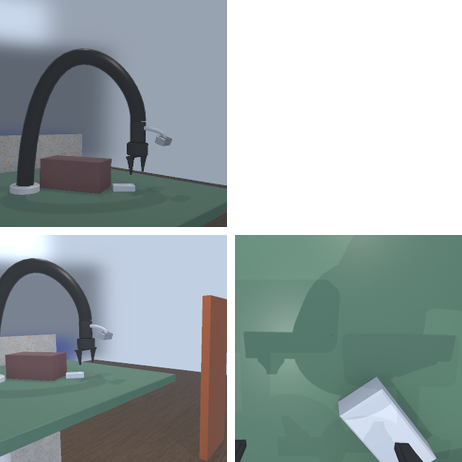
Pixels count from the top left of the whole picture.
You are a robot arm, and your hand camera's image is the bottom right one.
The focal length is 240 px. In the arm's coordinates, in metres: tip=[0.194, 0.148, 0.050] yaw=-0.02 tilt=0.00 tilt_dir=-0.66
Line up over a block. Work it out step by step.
Block: at (381, 422)
Where the gripper would land: (321, 392)
Gap right in the picture ≈ 0.039 m
Gap up in the picture ≈ -0.011 m
Picture right, in the arm's axes = (cos(yaw), sin(yaw)) = (cos(-0.02), sin(-0.02)) = (1.000, -0.020)
Picture up, in the arm's axes = (-sin(yaw), cos(yaw)) = (0.020, 1.000)
Move = gap right × picture right + gap up × picture up = 0.039 × (1.000, -0.020) + (-0.011) × (0.020, 1.000) = (0.039, -0.012) m
Goal = tip + move = (0.194, 0.148) + (0.039, -0.012) = (0.233, 0.136) m
Distance to move = √(0.039² + (-0.012)²) = 0.041 m
Already lined up (within 0.02 m)? 0.041 ≥ 0.02, so no
